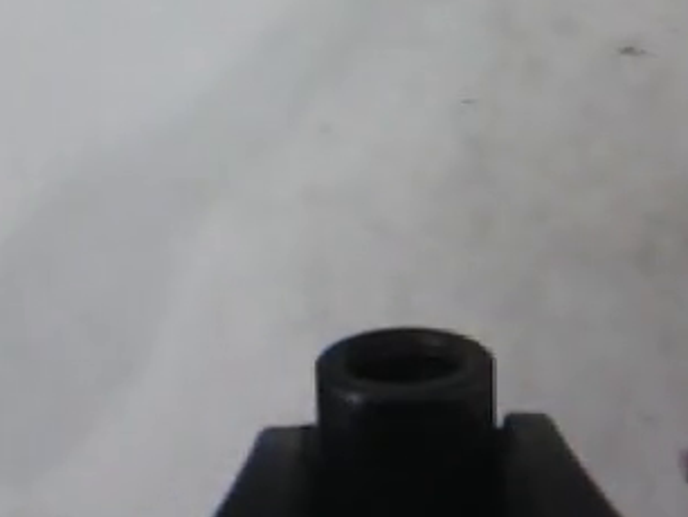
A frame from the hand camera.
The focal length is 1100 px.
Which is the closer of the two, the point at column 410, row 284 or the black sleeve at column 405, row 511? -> The black sleeve at column 405, row 511
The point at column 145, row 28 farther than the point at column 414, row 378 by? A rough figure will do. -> Approximately 38 centimetres
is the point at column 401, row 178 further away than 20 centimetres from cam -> Yep
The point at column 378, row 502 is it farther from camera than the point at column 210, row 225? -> Nope
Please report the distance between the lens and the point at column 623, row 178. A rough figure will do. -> Approximately 31 centimetres
